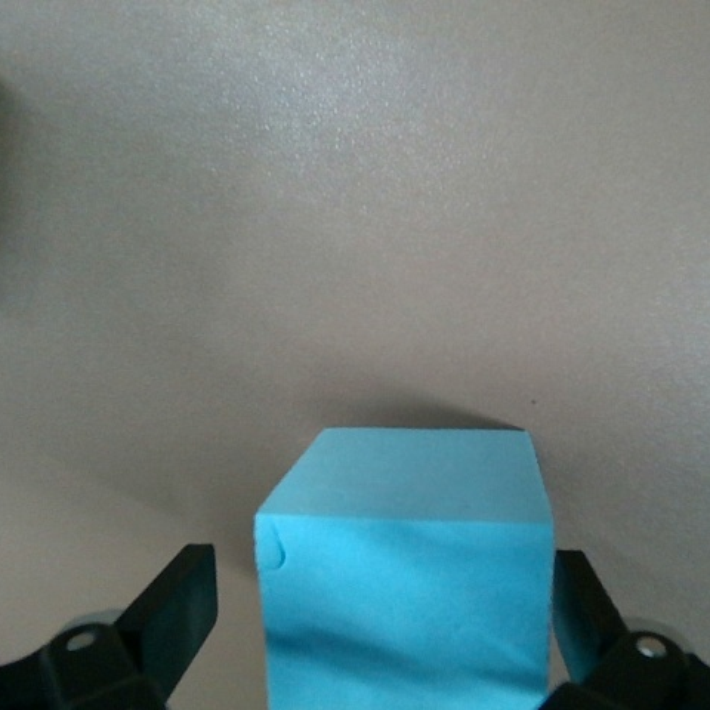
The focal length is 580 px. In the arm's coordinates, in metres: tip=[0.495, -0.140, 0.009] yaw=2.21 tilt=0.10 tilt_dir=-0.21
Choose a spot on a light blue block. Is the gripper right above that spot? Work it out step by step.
Light blue block: at (406, 548)
Spot straight below the gripper: (385, 578)
Error right in the image ≈ 0.011 m
Error up in the image ≈ 0.032 m
Image right, in the arm's axes = (cos(yaw), sin(yaw)) = (cos(2.21), sin(2.21)) = (-0.597, 0.803)
Image up, in the arm's axes = (-sin(yaw), cos(yaw)) = (-0.803, -0.597)
Move = error right × image right + error up × image up = 0.011 × (-0.597, 0.803) + 0.032 × (-0.803, -0.597) = (-0.032, -0.010) m
Target = tip + move = (0.495, -0.140) + (-0.032, -0.010) = (0.463, -0.150) m
Distance to move = √((-0.032)² + (-0.010)²) = 0.034 m
Lined up (within 0.02 m)? 0.034 ≥ 0.02, so no
